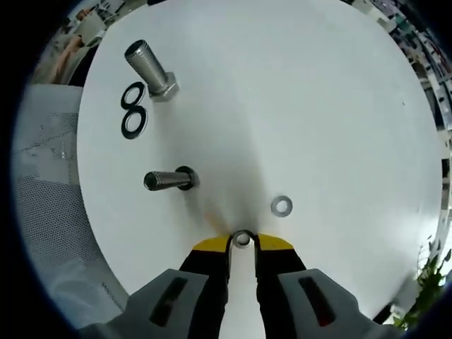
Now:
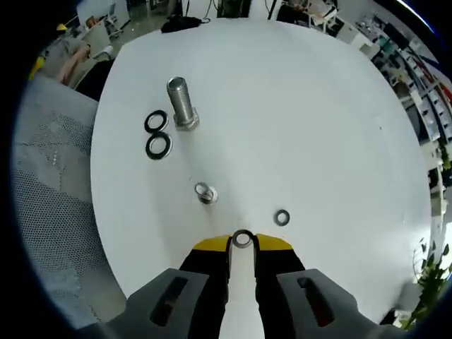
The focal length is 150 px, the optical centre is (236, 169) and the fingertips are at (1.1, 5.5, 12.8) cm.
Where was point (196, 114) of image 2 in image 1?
[173, 81]
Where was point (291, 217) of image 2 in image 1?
[293, 205]
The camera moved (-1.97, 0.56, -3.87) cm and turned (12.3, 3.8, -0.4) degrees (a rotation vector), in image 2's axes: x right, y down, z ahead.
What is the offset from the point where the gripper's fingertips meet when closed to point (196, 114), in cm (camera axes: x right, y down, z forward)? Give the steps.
Same point in image 1: (173, 81)
Lens distortion: too large to triangulate
Estimated depth ~ 16.2 cm
Right of the camera ~ -4.7 cm
Down from the camera ~ -6.4 cm
From the fingertips = (right, down, depth) - fingertips = (-4.7, -6.4, 16.2) - (1.1, 5.5, 12.8) = (-5.8, -11.9, 3.4) cm
Between the fingers? no
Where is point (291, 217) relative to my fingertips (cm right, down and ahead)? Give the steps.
Same point in image 1: (293, 205)
Lens distortion: small
With the camera's turn undone = (293, 205) rotated by (-12.3, -3.8, 0.4) degrees = (285, 241)
Shift in y = 241 - 217 = 24 px
Pixels from centre = 241 - 169 = 72 px
Depth = (focal length * move down - pixels from centre * move ahead) / shift = (150 * 0.56 - 72 * (-3.87)) / 24 = (84 - (-278.64)) / 24 = 362.64 / 24 = 15.1 cm
Right of the camera ~ 6.0 cm
Down from the camera ~ 5.2 cm
From the fingertips = (right, down, depth) - fingertips = (6.0, 5.2, 15.1) - (1.1, 5.5, 12.8) = (4.9, -0.3, 2.3) cm
Between the fingers? no
